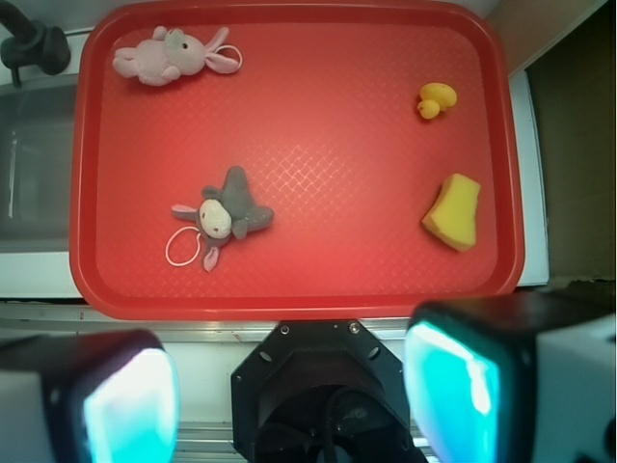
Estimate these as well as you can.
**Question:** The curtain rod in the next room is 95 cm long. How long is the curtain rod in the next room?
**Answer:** 95 cm

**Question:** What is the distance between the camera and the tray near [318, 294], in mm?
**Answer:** 283mm

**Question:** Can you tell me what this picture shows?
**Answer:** Two plush animals, one pink and one grey, lie on a red tray with a small yellow toy and a yellow sponge-like piece, with a sink to the left and a gripper below.

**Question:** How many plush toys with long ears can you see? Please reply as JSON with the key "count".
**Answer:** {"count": 2}

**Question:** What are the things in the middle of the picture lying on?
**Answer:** They are lying on a red plastic tray with a raised rim.

